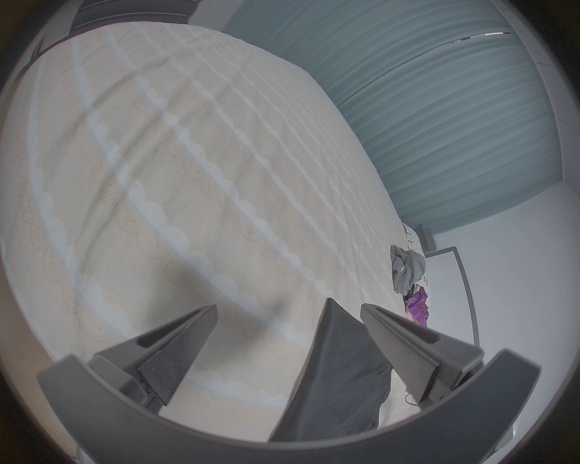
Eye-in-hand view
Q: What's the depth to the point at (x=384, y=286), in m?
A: Approximately 0.416 m
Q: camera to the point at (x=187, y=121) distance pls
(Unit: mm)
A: Approximately 139 mm
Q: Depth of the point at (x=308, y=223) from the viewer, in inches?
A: Approximately 9.4 in
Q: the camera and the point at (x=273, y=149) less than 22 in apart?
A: Yes
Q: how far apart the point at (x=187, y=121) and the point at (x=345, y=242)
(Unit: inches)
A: Approximately 12.6 in
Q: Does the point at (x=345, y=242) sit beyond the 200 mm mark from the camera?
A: Yes
